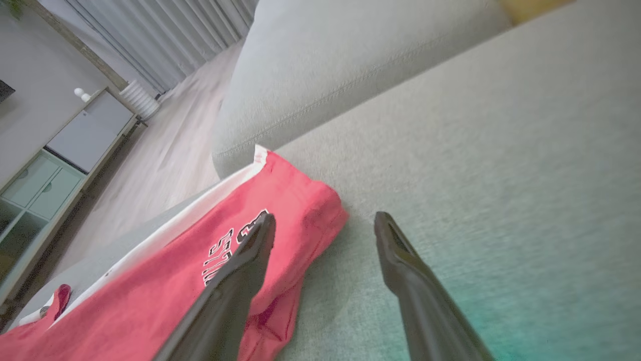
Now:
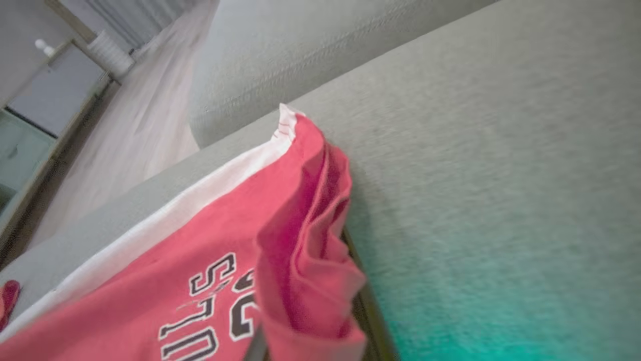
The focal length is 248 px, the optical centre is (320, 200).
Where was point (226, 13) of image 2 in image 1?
[244, 70]
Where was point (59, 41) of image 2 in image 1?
[95, 89]
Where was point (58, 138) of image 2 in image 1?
[88, 174]
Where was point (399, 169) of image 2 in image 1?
[358, 184]
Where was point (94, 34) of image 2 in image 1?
[126, 82]
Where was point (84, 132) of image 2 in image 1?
[112, 168]
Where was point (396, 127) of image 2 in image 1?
[359, 156]
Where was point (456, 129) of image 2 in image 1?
[395, 156]
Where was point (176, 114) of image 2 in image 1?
[196, 151]
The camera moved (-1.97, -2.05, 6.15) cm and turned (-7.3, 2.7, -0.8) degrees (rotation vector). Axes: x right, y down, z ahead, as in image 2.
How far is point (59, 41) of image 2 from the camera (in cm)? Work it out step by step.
Match in image 1: (95, 89)
Lens distortion: too large to triangulate
Depth ≈ 209.4 cm
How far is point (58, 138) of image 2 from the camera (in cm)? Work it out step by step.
Match in image 1: (88, 174)
Lens distortion: too large to triangulate
Depth ≈ 165.5 cm
